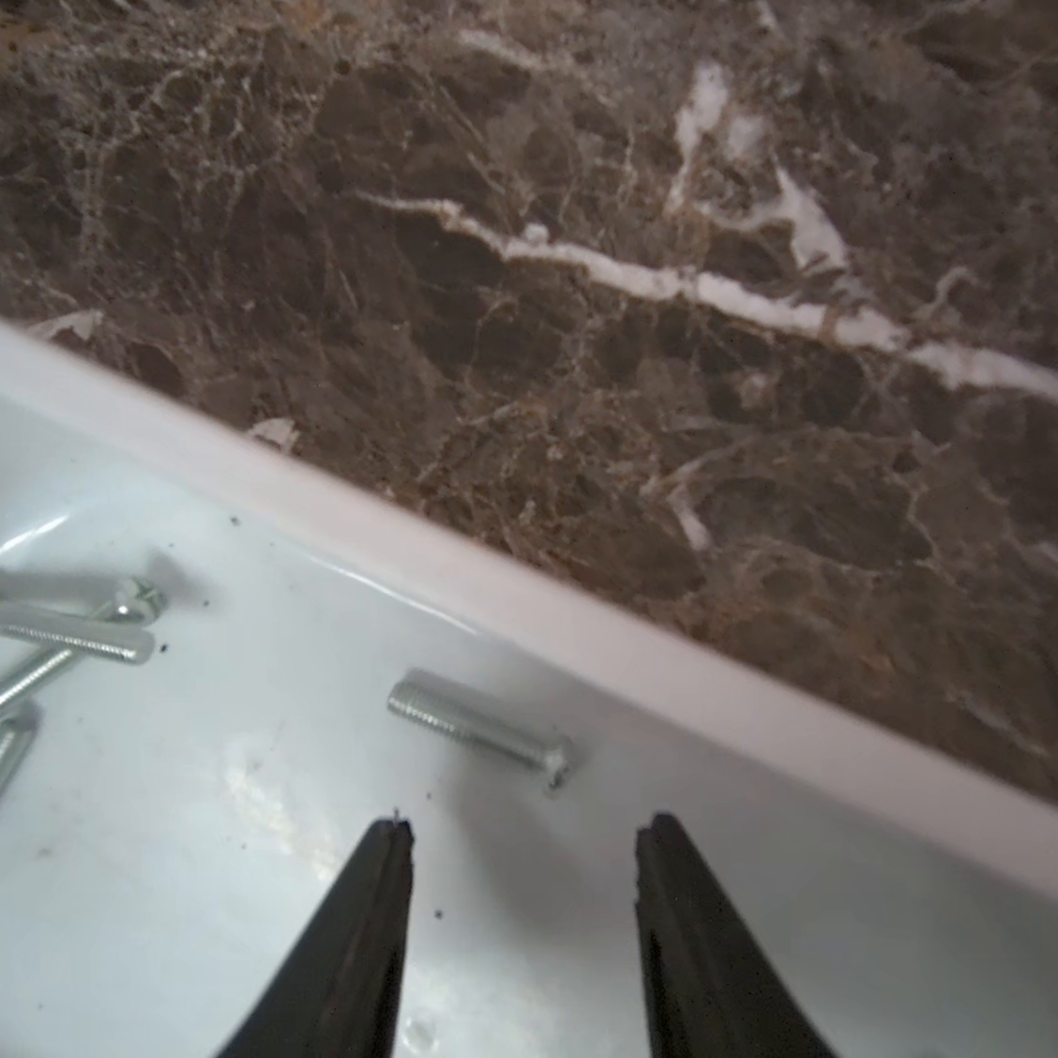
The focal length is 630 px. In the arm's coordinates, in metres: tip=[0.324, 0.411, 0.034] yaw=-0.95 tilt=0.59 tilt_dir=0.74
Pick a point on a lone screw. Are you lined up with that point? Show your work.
Lone screw: pixel (483, 729)
Spot straight below the gripper: (523, 818)
Error right in the image ~ -0.007 m
Error up in the image ~ 0.014 m
Image right, in the arm's axes = (cos(yaw), sin(yaw)) = (cos(-0.95), sin(-0.95)) = (0.582, -0.813)
Image up, in the arm's axes = (-sin(yaw), cos(yaw)) = (0.813, 0.582)
Move = error right * image right + error up * image up = -0.007 * (0.582, -0.813) + 0.014 * (0.813, 0.582) = (0.007, 0.014) m
New position = tip + move = (0.324, 0.411) + (0.007, 0.014) = (0.331, 0.425) m
Length of the move = sqrt(0.007**2 + 0.014**2) = 0.016 m
Lined up (within 0.02 m)? 0.016 < 0.02, so yes
